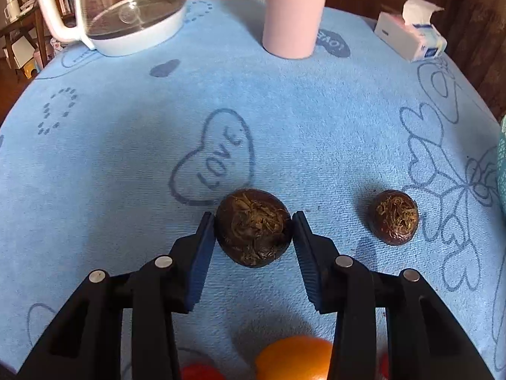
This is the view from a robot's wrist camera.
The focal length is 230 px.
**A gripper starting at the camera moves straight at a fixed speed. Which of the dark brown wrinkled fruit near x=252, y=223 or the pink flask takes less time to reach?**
the dark brown wrinkled fruit

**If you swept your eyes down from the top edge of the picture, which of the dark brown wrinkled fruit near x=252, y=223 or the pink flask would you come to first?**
the pink flask

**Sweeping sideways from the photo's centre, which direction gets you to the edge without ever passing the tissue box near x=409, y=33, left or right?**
left

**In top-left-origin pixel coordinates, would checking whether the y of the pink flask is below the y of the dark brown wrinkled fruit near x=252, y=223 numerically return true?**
yes

